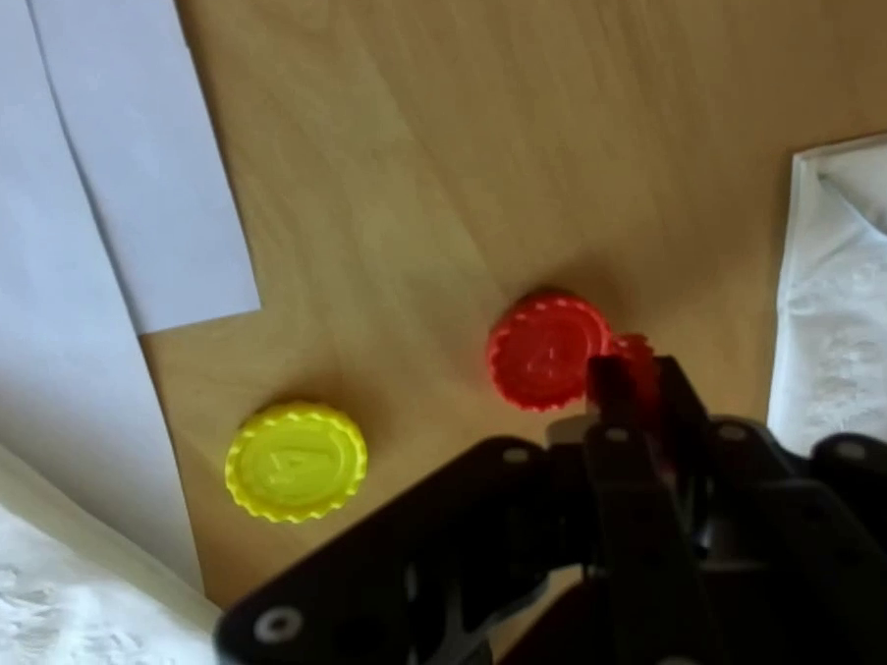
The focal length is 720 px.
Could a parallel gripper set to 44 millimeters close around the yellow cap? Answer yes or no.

yes

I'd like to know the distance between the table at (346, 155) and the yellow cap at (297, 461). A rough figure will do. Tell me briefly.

Around 71 millimeters.

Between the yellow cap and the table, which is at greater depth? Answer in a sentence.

The yellow cap is deeper.

